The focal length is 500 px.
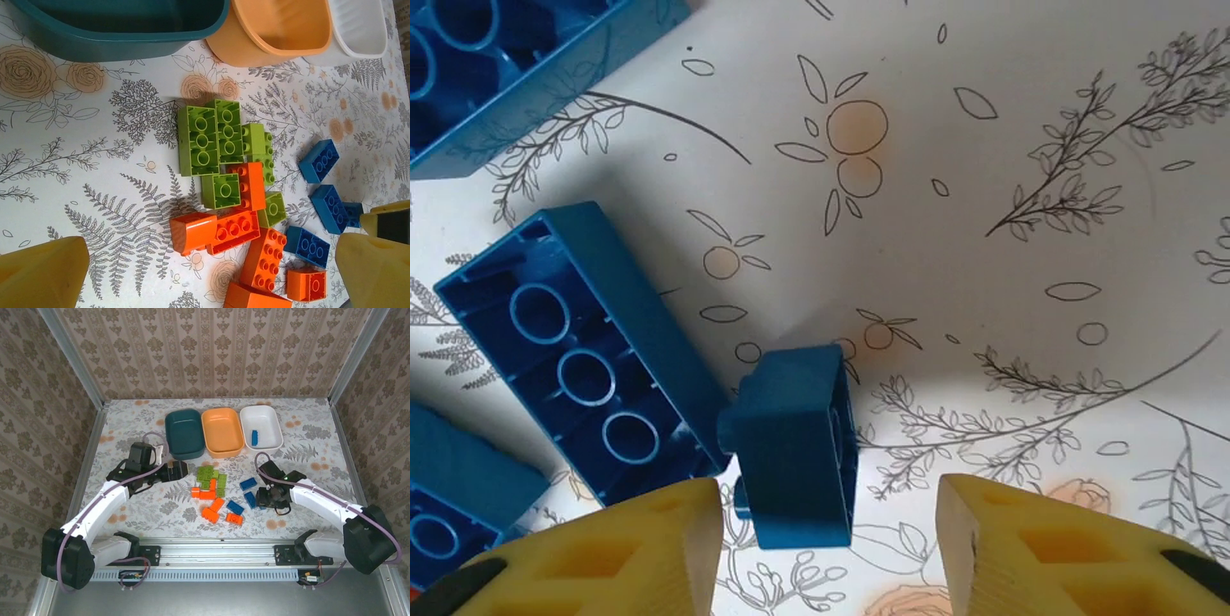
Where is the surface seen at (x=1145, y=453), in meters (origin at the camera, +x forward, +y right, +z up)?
(0.118, 0.077, -0.035)

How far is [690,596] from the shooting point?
0.07 meters

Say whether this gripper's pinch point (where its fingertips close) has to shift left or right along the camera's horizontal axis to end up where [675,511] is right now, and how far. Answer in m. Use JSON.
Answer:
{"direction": "left", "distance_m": 0.024}

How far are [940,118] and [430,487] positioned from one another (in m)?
0.14

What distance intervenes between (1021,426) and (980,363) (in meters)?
0.02

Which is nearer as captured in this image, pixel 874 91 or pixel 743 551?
pixel 874 91

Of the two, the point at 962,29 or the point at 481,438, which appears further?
the point at 481,438

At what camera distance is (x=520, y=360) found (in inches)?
4.23

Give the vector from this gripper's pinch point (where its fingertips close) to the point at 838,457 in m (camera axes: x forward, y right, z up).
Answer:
(0.003, 0.002, 0.007)

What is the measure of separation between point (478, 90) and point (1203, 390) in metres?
0.16

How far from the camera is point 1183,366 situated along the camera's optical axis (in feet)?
0.37

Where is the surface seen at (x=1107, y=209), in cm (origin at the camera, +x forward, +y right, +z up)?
(10.4, 5.9, 2.0)

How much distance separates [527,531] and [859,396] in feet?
0.36

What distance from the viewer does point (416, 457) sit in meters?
0.12

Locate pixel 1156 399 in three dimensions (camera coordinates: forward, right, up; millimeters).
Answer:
(114, 77, -21)

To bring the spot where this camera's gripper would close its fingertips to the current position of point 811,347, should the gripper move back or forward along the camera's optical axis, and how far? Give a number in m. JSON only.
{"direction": "forward", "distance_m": 0.025}

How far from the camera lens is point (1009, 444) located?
0.12 meters

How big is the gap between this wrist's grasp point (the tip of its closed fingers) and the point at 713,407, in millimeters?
38

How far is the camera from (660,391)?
0.11 metres

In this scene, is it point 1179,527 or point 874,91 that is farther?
point 1179,527

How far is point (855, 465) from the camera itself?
0.12 m

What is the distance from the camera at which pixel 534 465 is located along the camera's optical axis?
5.45 inches

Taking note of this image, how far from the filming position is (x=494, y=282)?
109 mm

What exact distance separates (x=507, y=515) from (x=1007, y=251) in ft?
0.43
